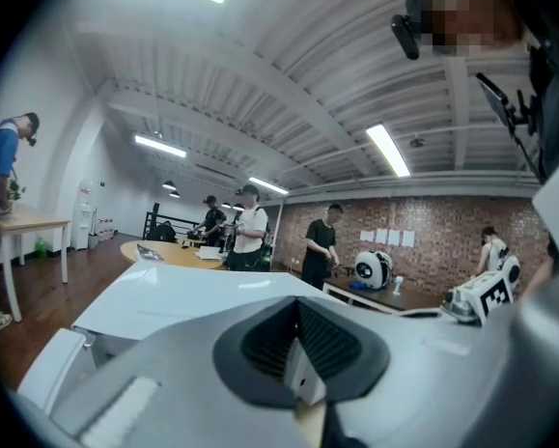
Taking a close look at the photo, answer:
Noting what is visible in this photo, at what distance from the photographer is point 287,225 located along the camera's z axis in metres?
5.305

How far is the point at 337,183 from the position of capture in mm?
3231

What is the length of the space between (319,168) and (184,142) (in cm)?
358.0

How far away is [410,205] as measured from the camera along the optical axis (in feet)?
7.363

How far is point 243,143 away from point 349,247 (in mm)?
3256

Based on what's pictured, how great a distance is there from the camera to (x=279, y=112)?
198.2cm

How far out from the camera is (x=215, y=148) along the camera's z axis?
3420 millimetres

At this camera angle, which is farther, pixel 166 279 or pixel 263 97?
pixel 263 97

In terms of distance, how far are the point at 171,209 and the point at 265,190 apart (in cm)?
345.7

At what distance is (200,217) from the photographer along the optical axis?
4856 millimetres

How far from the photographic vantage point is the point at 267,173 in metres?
4.499

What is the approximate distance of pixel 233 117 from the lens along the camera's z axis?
223.6cm

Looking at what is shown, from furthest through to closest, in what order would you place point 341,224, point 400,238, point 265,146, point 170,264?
1. point 341,224
2. point 265,146
3. point 400,238
4. point 170,264

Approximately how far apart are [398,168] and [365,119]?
2.844ft

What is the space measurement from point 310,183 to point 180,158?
408.2 centimetres

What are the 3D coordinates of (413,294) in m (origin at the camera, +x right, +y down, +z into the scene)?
(1.340, 0.726, 1.030)

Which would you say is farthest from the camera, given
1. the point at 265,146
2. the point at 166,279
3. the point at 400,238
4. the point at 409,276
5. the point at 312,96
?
the point at 265,146

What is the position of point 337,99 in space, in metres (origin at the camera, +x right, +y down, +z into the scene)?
(0.721, -1.647, 1.486)

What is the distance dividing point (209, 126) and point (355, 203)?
3.581 meters

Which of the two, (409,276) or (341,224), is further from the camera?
(341,224)

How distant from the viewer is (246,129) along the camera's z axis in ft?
8.370

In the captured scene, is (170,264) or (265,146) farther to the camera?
(265,146)

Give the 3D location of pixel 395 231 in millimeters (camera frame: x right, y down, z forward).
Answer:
(2319, 141, 2410)
